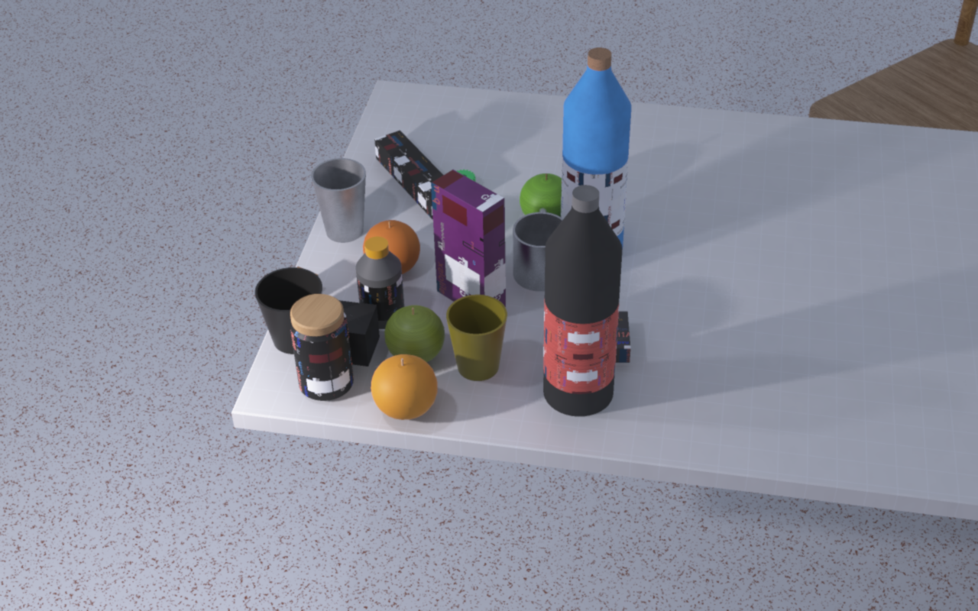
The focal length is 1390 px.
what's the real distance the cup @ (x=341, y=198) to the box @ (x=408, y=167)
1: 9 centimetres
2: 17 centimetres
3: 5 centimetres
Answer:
2: 17 centimetres
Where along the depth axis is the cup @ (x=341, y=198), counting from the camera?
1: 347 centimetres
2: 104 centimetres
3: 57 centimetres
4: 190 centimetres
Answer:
4: 190 centimetres
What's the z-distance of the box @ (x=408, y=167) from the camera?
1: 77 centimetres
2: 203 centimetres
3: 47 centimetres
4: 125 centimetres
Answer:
2: 203 centimetres
